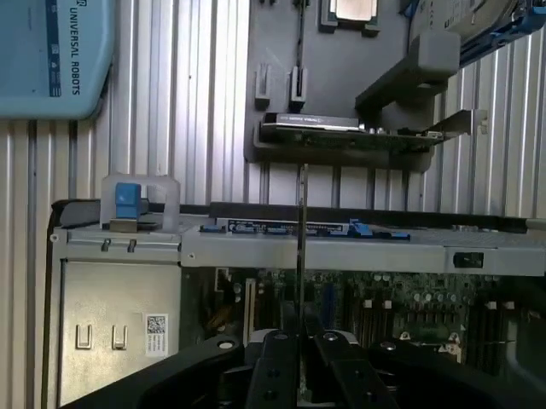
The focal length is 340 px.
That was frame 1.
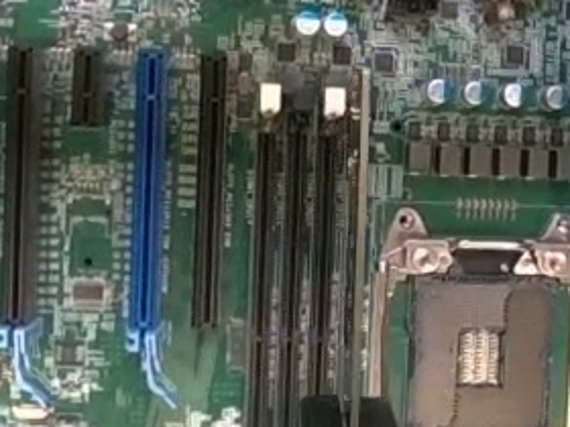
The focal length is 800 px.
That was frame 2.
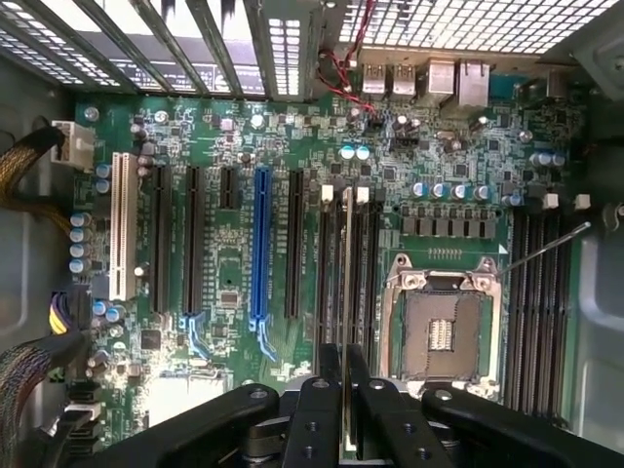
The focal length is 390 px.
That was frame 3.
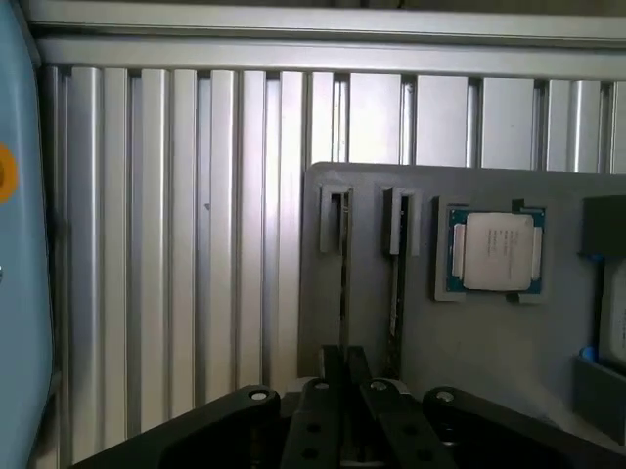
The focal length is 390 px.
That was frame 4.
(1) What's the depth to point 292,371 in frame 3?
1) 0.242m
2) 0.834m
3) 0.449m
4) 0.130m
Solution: 1
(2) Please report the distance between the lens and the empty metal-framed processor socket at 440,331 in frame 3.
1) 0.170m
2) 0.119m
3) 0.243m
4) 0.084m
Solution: 3
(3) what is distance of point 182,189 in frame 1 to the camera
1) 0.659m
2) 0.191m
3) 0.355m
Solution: 3
